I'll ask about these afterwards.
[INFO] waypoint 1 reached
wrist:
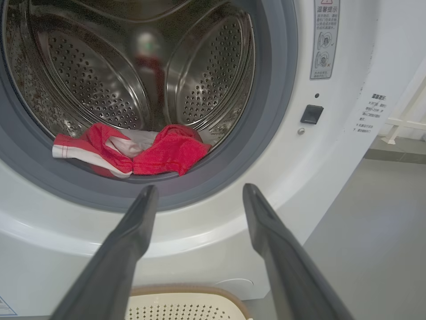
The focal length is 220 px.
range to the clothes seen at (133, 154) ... 32.5 cm.
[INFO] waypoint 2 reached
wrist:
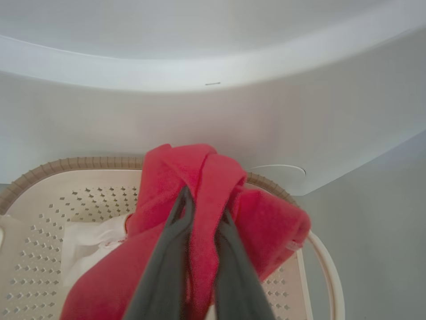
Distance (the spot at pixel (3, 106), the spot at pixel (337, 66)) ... 26.1 cm.
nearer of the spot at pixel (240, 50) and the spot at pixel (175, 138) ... The spot at pixel (240, 50).
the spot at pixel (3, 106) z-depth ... 16.3 cm.
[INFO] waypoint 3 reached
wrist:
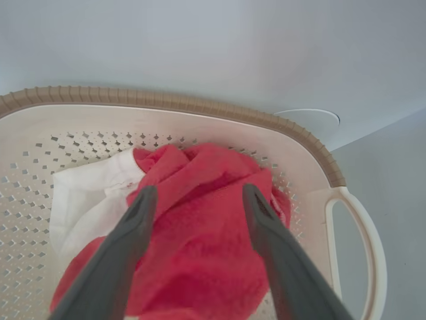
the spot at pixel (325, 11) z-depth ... 12.5 cm.
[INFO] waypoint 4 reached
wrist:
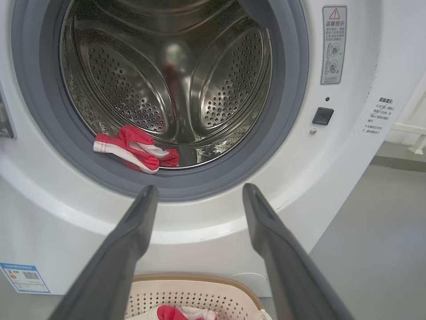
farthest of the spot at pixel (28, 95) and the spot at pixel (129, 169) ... The spot at pixel (129, 169).
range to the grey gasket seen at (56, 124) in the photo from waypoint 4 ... 25.0 cm.
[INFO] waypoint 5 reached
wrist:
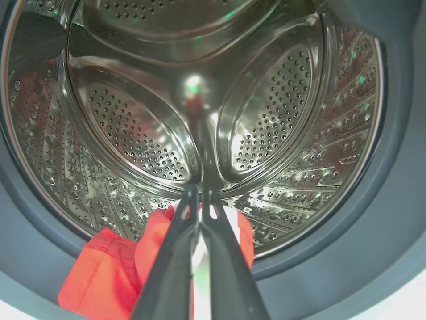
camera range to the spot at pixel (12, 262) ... 14.5 cm.
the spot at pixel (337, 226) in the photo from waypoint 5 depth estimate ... 19.3 cm.
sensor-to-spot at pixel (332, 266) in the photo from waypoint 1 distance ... 64.2 cm.
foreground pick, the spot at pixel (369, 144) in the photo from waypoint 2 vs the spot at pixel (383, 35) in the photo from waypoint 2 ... The spot at pixel (383, 35) in the photo from waypoint 2.
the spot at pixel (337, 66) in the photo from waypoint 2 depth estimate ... 15.3 cm.
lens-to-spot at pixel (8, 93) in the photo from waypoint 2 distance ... 15.3 cm.
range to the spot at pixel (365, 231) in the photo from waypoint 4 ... 79.1 cm.
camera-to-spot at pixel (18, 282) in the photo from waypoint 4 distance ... 39.3 cm.
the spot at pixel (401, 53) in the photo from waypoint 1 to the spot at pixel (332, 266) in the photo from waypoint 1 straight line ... 60.9 cm.
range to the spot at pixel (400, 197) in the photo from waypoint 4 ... 101.2 cm.
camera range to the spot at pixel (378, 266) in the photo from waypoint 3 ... 13.8 cm.
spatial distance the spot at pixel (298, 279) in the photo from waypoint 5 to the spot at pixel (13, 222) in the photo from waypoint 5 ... 24.0 cm.
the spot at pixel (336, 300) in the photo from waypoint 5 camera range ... 16.6 cm.
